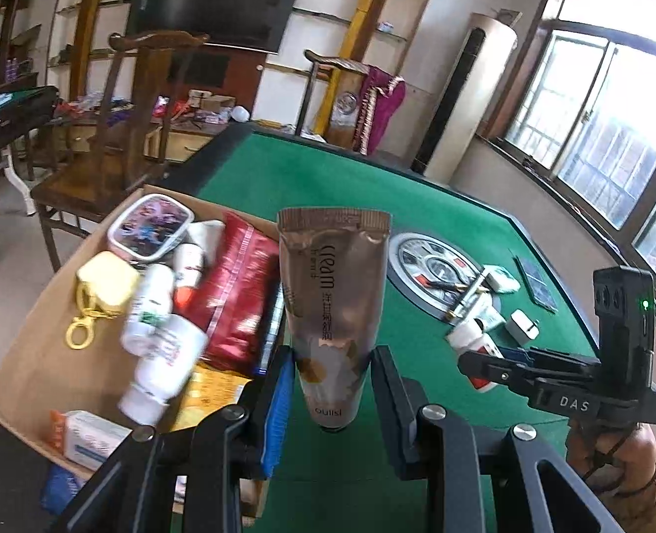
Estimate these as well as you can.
**Question:** in the picture how much farther away pixel (520, 216) is than the brown cream tube located at (335, 299)
I need it in metres. Digits only.
**Answer:** 1.439

**Question:** Estimate the camera's range to the red pouch located at (236, 299). I need it in metres. Digits only.
**Answer:** 0.253

**Question:** distance from camera to pixel (485, 166)? I need it in metres. Digits only.
**Answer:** 1.877

**Question:** What's the camera depth reading for pixel (234, 290)? I need it in metres. Digits only.
**Answer:** 0.256

**Question:** Please verify whether the lens is less than 0.9 m from pixel (577, 221). Yes or no?
**Answer:** No.

**Question:** Quick one: depth of pixel (493, 183)? I need it in metres. Digits only.
**Answer:** 1.792

